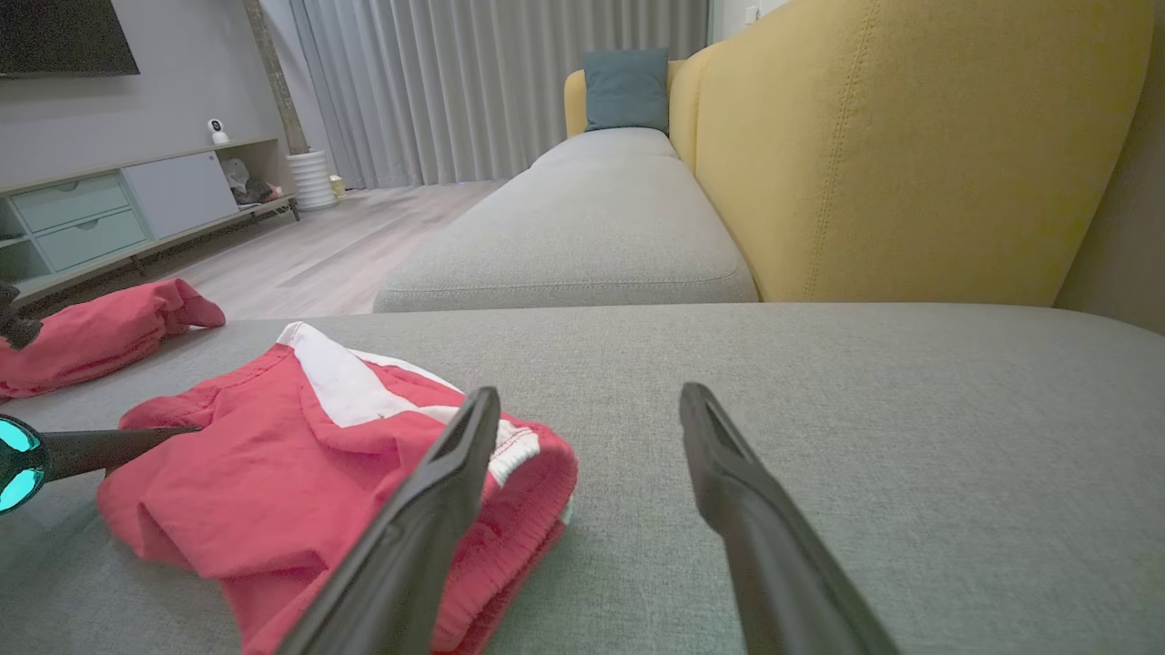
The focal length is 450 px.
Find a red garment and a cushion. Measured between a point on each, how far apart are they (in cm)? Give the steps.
Red garment: at (103, 333), depth ~ 37.3 cm
Cushion: at (624, 74), depth ~ 242.5 cm
Difference in the image plane ~ 168.8 cm
Depth difference = 242.5 - 37.3 = 205.2 cm
Distance = sqrt(difference in the image plane**2 + depth difference**2) = sqrt(168.8**2 + 205.2**2) = 265.7 cm
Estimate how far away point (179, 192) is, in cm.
206.7
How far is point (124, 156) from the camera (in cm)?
208.9
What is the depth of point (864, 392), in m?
0.267
